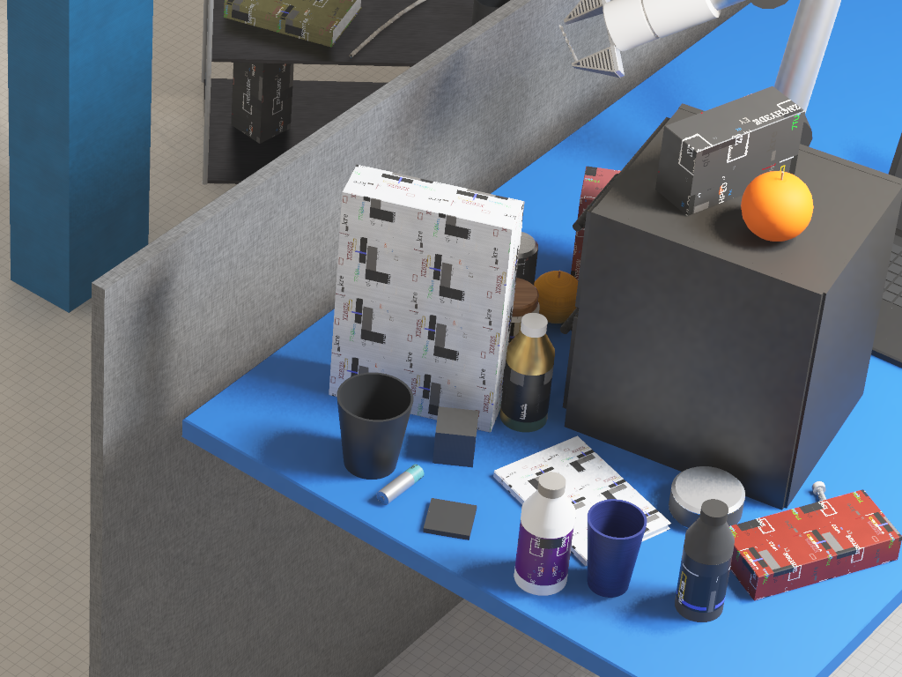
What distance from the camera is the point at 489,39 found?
14.063 ft

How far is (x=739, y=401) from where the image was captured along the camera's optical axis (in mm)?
3722

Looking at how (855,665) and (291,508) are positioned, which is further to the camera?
(855,665)

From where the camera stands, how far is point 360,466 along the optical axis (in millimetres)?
3756

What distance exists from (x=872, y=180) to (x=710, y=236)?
9.16 inches

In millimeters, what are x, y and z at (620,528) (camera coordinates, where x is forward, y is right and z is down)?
(3645, 189, 211)

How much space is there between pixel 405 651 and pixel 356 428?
1.242m

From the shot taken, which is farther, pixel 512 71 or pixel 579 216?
pixel 512 71

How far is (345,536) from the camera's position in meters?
4.576

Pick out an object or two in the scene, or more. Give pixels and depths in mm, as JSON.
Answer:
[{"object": "box", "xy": [425, 289], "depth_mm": 3747}, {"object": "tile", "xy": [450, 518], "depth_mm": 3717}]

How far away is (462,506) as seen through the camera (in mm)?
3735

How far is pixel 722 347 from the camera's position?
12.106 ft

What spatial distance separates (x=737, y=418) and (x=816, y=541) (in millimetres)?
169

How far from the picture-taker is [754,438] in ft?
12.275

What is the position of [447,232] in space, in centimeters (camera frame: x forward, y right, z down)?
(368.9, -0.3, -12.0)

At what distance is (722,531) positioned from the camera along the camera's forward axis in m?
3.559

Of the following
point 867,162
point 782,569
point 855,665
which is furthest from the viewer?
point 855,665

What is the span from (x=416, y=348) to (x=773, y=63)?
0.938m
